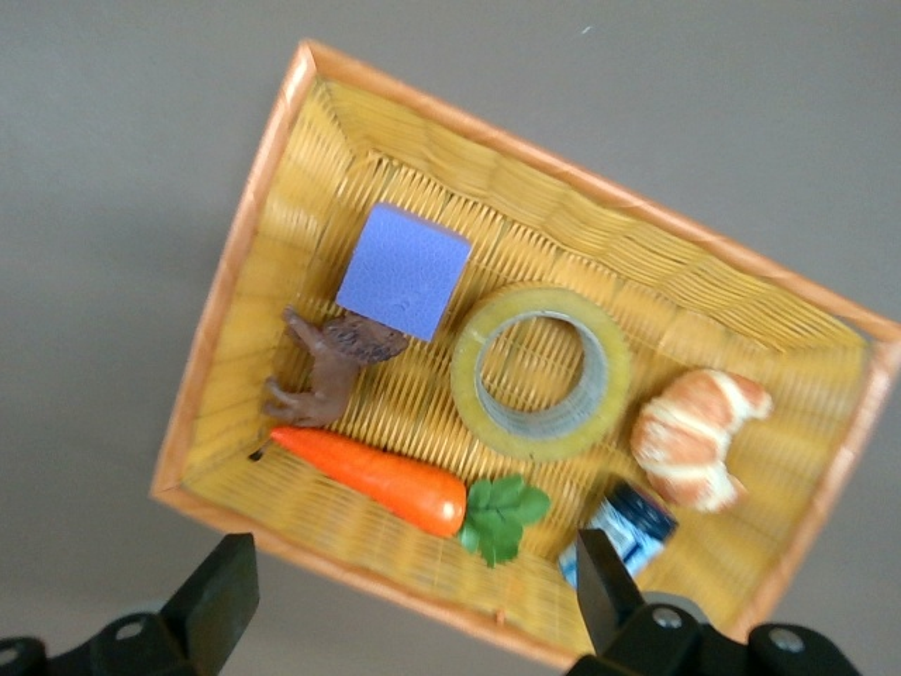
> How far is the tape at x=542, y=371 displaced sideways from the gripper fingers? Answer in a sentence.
Measured sideways from the fingers, the position of the tape at x=542, y=371 is 7.5 cm right.
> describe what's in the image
A yellow woven basket with an orange-brown rim sits on a grey surface, holding a blue block, a brown animal figurine, a toy carrot, a roll of tape, a croissant and a small dark-lidded jar or can, with black gripper fingers at the bottom edge.
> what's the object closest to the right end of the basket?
It's a croissant, possibly a toy one.
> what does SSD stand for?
Solid-state drive
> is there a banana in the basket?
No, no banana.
